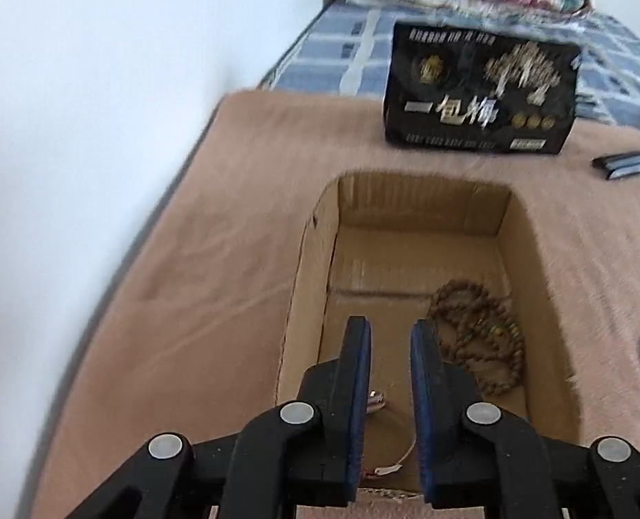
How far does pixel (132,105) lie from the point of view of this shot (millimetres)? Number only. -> 373
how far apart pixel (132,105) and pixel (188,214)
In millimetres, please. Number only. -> 125
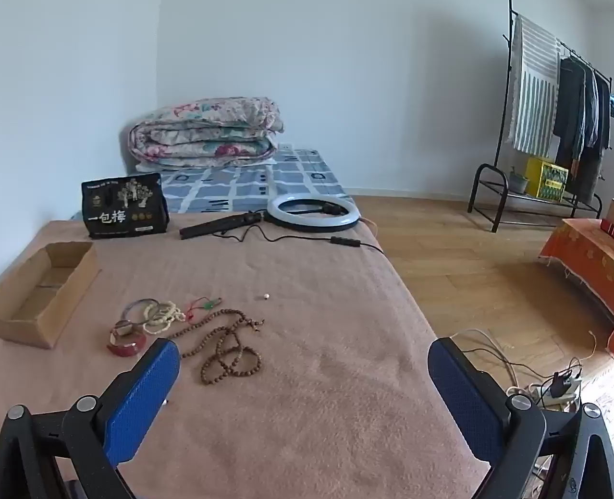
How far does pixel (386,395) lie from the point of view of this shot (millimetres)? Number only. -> 328
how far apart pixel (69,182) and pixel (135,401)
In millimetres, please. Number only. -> 1092
